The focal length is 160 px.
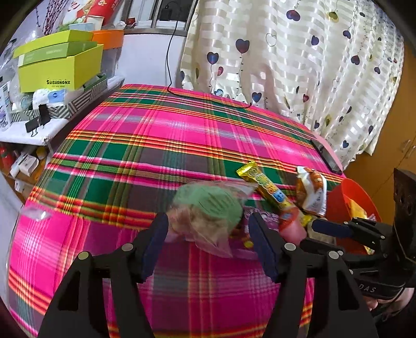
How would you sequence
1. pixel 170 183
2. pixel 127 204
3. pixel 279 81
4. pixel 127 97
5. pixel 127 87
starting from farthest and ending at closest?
pixel 279 81
pixel 127 87
pixel 127 97
pixel 170 183
pixel 127 204

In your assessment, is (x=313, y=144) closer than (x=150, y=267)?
No

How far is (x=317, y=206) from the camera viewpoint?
208 mm

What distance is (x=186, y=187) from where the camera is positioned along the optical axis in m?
0.148

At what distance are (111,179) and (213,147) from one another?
0.592 ft

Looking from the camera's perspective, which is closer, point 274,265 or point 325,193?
point 274,265

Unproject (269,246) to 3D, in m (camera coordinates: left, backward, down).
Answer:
(-0.034, -0.076, 0.039)

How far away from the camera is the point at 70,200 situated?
0.144 metres

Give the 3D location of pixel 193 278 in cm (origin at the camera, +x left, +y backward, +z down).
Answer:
(1.3, -13.3, 10.2)

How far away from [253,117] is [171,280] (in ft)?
1.547

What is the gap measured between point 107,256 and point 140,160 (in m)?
0.173

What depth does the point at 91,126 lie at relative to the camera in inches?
9.69

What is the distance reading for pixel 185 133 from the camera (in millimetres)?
296

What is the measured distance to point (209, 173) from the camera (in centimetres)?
23.9

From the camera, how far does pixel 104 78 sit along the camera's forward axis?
0.363 metres

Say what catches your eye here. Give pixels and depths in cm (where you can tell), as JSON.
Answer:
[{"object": "black cable", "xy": [207, 100]}, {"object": "curtain", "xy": [299, 65], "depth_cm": 47.2}, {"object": "plaid cloth", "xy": [156, 146], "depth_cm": 25.1}]

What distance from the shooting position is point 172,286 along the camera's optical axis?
0.122 m

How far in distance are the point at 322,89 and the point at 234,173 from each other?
757 mm
